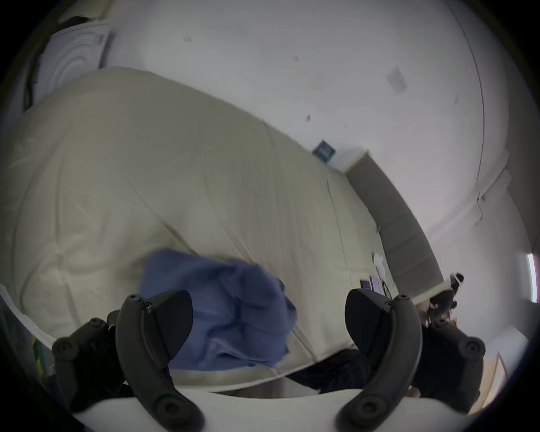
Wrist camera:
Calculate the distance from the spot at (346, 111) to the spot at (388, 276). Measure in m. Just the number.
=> 1.159
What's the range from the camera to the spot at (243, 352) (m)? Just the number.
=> 0.167
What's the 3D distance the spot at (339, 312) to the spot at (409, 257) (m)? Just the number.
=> 0.687
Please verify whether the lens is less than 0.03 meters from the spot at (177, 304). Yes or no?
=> no
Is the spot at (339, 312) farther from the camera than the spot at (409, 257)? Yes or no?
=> no
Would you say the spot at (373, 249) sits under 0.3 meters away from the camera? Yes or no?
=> no
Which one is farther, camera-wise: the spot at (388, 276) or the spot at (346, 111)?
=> spot at (346, 111)
